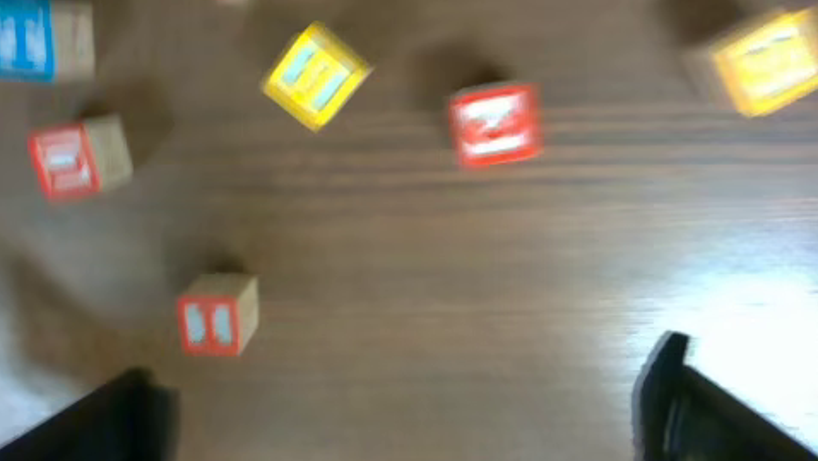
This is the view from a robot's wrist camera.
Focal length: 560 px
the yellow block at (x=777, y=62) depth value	212 millimetres
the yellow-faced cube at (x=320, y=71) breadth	31 millimetres
